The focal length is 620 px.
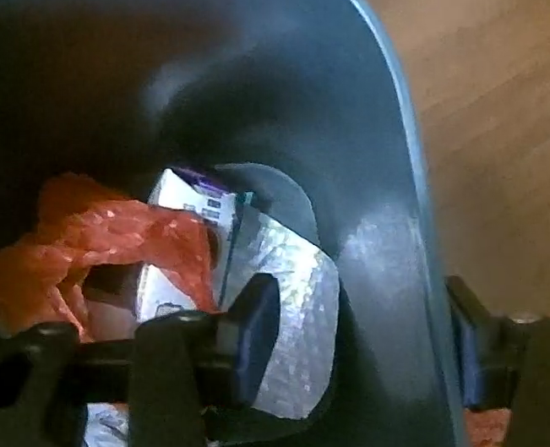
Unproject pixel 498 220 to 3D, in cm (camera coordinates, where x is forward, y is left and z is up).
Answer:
(40.2, -14.9, 0.1)

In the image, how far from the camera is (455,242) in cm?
40.2

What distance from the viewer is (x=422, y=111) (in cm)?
40.8

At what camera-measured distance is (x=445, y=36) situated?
40.7 cm

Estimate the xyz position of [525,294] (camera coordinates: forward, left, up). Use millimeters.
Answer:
(399, -168, -51)

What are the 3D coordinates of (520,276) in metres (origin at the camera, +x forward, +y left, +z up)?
(0.400, -0.164, -0.039)

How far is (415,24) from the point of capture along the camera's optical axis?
16.10 inches

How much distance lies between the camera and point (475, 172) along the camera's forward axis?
1.324ft

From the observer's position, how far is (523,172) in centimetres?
40.2

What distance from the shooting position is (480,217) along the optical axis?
0.402 metres

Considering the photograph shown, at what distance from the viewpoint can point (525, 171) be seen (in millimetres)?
402

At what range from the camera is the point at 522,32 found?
40.5 cm
